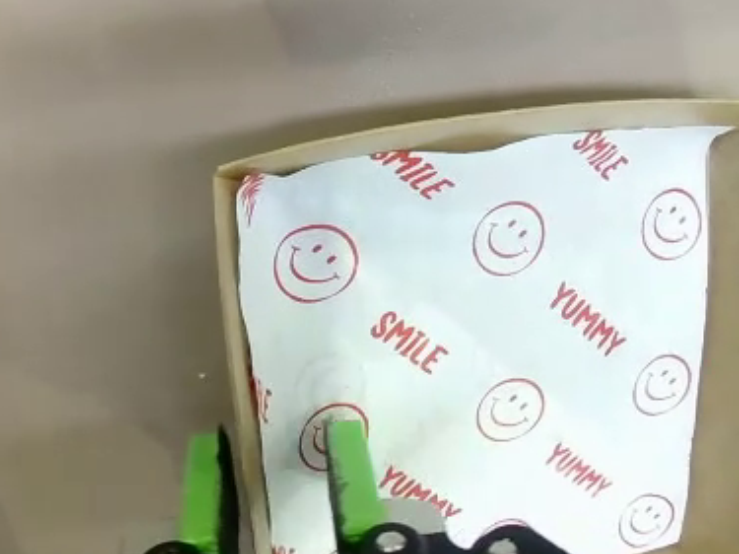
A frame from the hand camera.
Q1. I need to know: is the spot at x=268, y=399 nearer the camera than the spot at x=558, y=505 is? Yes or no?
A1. Yes.

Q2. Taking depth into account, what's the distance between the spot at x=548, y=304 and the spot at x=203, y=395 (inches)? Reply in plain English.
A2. About 3.3 in apart.

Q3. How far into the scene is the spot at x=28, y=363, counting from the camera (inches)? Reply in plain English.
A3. It's roughly 6.0 in from the lens.

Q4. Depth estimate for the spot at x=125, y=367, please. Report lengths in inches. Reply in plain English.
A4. It's roughly 6.2 in from the lens.

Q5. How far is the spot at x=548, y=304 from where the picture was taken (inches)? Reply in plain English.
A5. It's about 6.7 in away.

